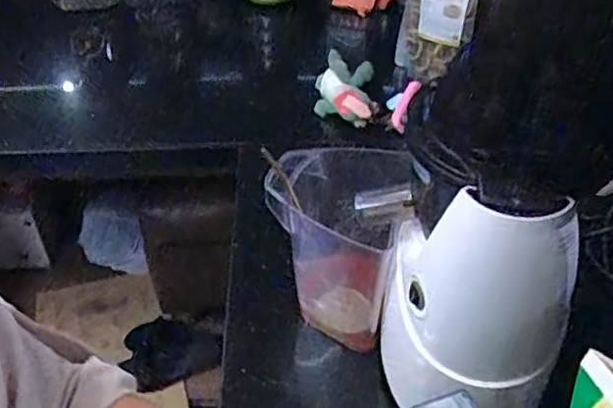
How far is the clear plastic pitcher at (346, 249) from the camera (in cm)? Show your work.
Opposite edges: (349, 147), (349, 349)
True size ≈ 20.5 cm
Apparent size = 349 − 147 = 202 px
Focal length ≈ 650 px
Distance = focal length × true size / apparent size = 650 × 20.5 / 202 = 66.0 cm
